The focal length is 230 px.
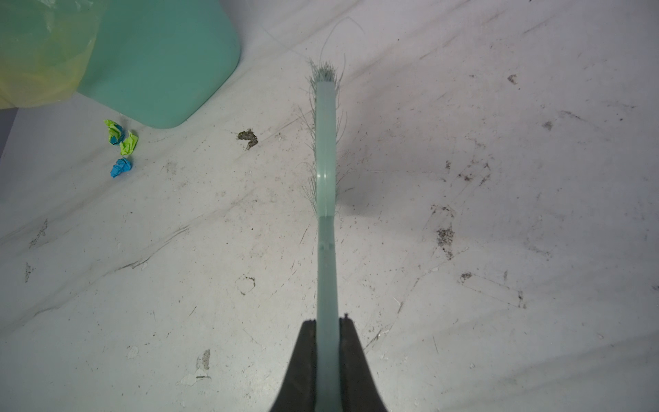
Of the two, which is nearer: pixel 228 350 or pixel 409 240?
pixel 409 240

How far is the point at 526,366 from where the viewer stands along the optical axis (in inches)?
7.39

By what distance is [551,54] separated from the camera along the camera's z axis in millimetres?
233

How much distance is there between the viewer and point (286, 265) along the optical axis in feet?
0.83

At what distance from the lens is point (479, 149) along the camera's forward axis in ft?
0.76

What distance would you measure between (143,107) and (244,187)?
15.1cm

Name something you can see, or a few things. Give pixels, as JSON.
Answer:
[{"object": "green brush", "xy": [326, 142]}]

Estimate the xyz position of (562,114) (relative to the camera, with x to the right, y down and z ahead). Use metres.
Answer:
(0.225, -0.076, 0.220)

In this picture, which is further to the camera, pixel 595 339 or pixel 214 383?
pixel 214 383

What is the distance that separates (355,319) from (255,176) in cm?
18.9

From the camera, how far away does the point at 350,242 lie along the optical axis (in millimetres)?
242

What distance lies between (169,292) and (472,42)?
1.460ft

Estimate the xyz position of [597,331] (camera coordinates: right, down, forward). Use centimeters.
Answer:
(21.4, 9.7, 18.2)

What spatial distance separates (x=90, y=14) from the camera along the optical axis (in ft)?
0.60

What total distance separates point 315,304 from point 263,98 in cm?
24.9

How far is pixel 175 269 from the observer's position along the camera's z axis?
28.8 cm

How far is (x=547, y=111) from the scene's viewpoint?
0.22 m

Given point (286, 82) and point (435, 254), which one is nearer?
point (435, 254)
